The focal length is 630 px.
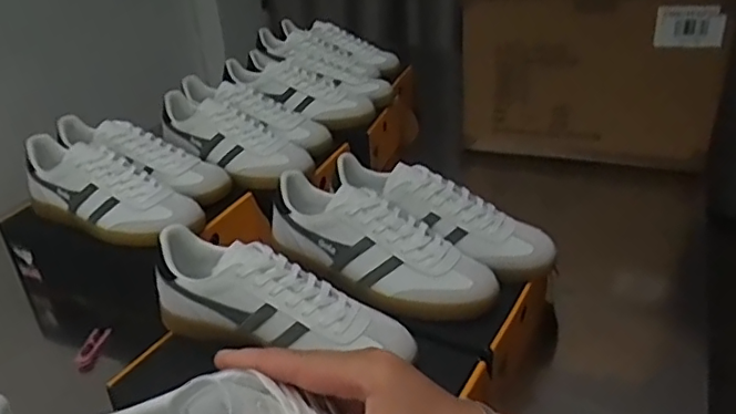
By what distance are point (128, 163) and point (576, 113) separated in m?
0.828

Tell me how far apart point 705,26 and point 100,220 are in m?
0.991

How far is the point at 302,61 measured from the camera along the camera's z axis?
1191 mm

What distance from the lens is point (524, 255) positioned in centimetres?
71.6

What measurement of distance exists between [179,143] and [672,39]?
86.9 cm

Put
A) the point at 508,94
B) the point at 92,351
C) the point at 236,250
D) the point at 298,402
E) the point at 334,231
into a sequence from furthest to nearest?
the point at 508,94, the point at 92,351, the point at 334,231, the point at 236,250, the point at 298,402

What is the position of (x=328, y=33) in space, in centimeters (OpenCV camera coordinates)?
(-8.8, -38.8, 140.9)

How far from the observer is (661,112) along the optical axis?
1.102 meters

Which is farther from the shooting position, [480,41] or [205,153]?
[480,41]

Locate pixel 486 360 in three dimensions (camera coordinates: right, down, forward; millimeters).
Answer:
(117, 152, 626)

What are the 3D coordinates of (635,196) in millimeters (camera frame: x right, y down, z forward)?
(557, -22, 1313)

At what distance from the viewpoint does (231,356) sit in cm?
28.7

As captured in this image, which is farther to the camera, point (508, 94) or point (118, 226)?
point (508, 94)

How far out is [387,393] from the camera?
283mm

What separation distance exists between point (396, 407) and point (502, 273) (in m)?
0.452

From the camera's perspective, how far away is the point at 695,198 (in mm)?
1238

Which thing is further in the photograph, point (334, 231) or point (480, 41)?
point (480, 41)

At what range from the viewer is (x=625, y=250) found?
144.0 centimetres

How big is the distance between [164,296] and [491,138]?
921 millimetres

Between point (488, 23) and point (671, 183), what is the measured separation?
47.6cm

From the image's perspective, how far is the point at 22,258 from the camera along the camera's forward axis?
94.5 cm

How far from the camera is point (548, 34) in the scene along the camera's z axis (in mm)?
1158

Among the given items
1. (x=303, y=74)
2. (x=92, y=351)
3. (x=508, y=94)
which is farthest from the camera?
(x=508, y=94)
